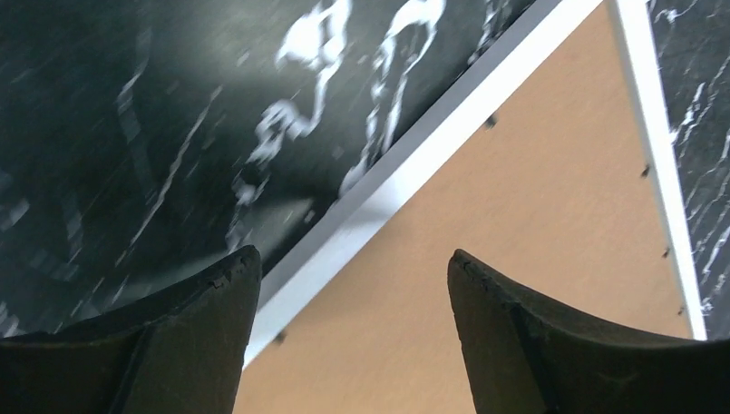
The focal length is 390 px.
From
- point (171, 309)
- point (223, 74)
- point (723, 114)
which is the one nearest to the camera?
point (171, 309)

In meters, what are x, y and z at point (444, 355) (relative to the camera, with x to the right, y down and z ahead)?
(0.047, 0.088, 0.232)

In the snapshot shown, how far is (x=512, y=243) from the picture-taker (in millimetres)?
220

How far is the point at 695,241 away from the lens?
0.337 metres

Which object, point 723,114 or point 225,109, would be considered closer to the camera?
point 225,109

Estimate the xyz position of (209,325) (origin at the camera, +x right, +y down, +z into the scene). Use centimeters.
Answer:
(-4.0, 3.0, 9.9)

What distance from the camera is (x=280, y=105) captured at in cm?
14.1

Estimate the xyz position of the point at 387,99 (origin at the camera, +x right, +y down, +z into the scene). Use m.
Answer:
(0.009, -0.043, 0.158)

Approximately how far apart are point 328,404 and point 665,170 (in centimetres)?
26.2

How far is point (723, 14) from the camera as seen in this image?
228 mm

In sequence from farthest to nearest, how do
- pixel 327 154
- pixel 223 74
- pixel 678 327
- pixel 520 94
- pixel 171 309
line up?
pixel 678 327
pixel 520 94
pixel 327 154
pixel 223 74
pixel 171 309

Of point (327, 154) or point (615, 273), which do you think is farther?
point (615, 273)

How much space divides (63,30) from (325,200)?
100 mm

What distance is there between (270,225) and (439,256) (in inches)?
3.43

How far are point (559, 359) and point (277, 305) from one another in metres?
0.119

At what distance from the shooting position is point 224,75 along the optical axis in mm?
129

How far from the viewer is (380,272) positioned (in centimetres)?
18.6

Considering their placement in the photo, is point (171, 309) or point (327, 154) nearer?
point (171, 309)

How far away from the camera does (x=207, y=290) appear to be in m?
0.099

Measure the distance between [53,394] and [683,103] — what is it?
0.325 metres

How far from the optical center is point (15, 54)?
0.104 metres

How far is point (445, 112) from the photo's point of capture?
168mm

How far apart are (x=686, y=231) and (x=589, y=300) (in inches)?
4.14
